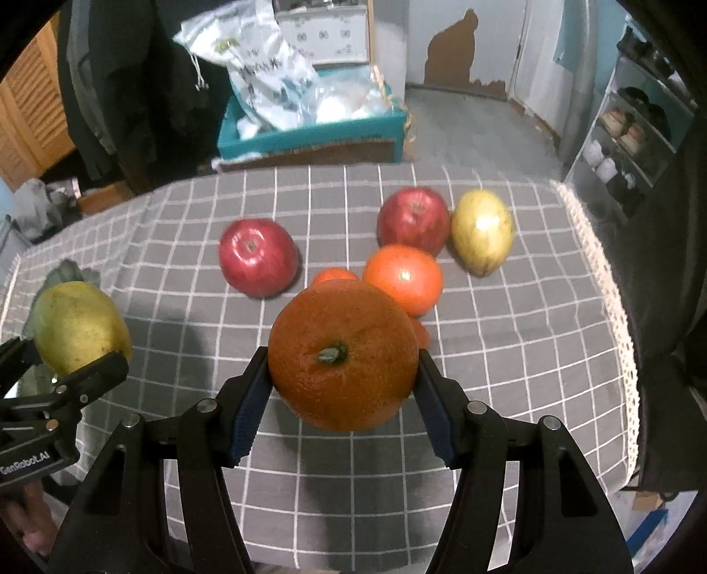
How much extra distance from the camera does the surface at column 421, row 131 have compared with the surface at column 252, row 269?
30.7 inches

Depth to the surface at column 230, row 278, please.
8.5 inches

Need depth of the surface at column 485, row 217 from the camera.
8.5 inches

